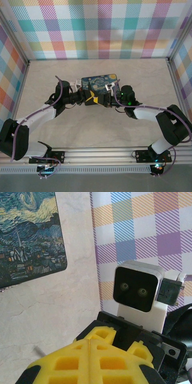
In this wrist-cam shot, is the box at (6,240) on the left or the right side of the fingers? Reply in plain English.
=> Easy: left.
Quick one: depth of the box at (6,240)? Reply in plain English.
=> Roughly 16.5 cm from the viewpoint.
